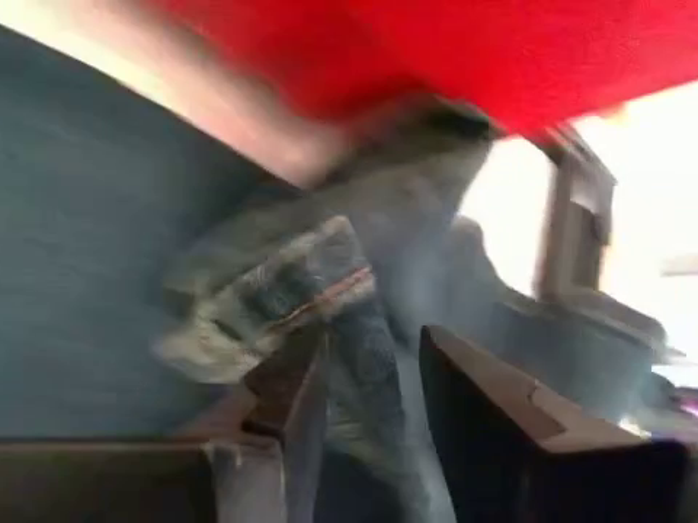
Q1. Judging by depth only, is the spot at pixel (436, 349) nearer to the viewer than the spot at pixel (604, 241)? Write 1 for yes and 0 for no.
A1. 1

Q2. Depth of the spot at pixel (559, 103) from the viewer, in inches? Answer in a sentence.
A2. From the lens, the spot at pixel (559, 103) is about 6.7 inches away.

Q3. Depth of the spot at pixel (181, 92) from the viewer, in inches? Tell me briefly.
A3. The depth of the spot at pixel (181, 92) is 7.3 inches.

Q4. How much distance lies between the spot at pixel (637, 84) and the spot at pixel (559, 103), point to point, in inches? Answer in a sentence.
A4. The direct distance between the spot at pixel (637, 84) and the spot at pixel (559, 103) works out to 0.9 inches.

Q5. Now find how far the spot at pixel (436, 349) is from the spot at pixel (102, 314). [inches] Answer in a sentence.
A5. The segment joining the spot at pixel (102, 314) and the spot at pixel (436, 349) has a length of 4.7 inches.

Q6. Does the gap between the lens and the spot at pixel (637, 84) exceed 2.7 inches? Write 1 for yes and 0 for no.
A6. 1

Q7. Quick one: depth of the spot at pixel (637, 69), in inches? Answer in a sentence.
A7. The z-distance from the camera to the spot at pixel (637, 69) is 5.9 inches.

